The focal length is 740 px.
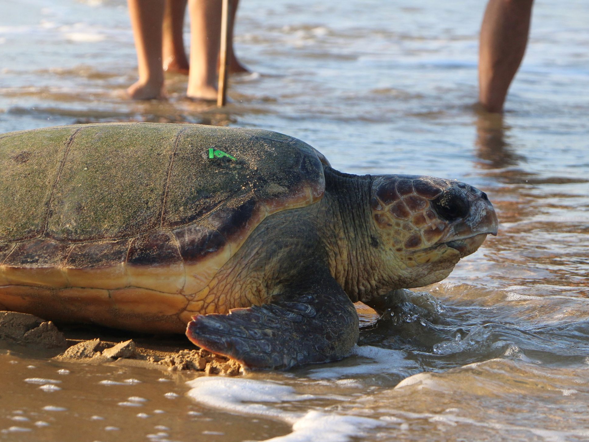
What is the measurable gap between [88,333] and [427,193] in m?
1.16

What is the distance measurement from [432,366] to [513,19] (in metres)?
4.10

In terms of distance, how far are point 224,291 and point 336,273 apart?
0.43m

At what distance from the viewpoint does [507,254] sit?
317cm

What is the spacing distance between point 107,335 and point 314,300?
2.14 feet

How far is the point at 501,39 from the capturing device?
5533mm

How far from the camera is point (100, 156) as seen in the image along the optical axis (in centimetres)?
230

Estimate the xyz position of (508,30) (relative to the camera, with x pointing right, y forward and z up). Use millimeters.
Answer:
(1579, 5507, 1410)

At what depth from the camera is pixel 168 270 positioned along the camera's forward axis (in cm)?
203

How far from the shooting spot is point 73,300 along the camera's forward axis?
83.4 inches

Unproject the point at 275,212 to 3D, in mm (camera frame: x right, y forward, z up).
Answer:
(-55, 2191, 25)

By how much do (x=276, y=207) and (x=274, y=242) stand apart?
11 centimetres

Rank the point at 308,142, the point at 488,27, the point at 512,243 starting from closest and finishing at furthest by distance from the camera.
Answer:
1. the point at 512,243
2. the point at 308,142
3. the point at 488,27

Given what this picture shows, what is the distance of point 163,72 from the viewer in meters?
6.06

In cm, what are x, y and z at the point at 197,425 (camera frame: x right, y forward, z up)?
(-21, 160, -44)

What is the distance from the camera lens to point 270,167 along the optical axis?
2.27 metres

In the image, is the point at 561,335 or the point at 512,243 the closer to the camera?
the point at 561,335

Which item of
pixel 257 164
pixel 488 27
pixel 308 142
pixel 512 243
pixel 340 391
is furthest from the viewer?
pixel 488 27

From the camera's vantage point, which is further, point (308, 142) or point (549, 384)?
point (308, 142)

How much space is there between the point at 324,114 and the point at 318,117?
13cm

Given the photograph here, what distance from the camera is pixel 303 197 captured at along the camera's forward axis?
7.32 feet

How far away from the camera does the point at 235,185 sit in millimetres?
2194

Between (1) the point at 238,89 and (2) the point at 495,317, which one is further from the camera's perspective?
(1) the point at 238,89
